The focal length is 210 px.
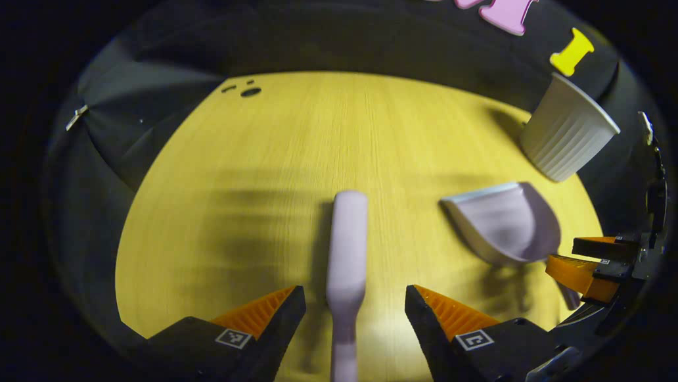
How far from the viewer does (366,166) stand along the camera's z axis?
309 mm

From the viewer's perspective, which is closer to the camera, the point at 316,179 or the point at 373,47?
the point at 316,179

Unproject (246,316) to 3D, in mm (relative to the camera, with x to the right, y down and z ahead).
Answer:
(-52, 76, 87)

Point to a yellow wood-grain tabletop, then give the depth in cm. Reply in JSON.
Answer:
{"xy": [299, 154], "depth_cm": 32.3}

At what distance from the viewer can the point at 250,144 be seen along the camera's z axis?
33.7cm

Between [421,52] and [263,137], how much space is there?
44.3 centimetres

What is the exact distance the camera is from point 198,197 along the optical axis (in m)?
0.279

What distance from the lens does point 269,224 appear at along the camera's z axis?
256 millimetres

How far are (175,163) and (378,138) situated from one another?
1.282 ft

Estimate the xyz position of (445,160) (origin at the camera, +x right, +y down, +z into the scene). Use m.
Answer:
(0.179, -0.061, 0.320)

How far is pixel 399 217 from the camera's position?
0.261 m

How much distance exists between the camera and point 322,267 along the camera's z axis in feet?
0.738

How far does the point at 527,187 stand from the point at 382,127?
299 millimetres

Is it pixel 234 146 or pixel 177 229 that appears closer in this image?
pixel 177 229

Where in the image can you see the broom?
[347,265]

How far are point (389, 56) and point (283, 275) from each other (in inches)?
22.37

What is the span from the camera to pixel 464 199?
10.22 inches

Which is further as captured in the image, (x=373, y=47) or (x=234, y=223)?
(x=373, y=47)

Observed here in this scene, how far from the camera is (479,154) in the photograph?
0.334 meters
